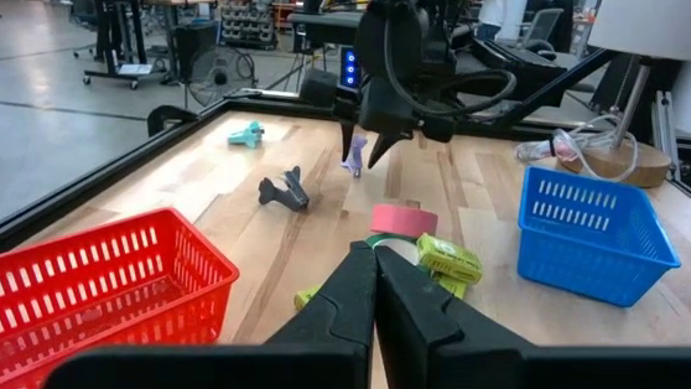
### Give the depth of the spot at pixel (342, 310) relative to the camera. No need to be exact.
7 cm.

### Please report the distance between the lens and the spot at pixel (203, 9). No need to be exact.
359 cm.

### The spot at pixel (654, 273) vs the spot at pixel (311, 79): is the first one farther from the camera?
No.

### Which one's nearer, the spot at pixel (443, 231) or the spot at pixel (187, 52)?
The spot at pixel (443, 231).

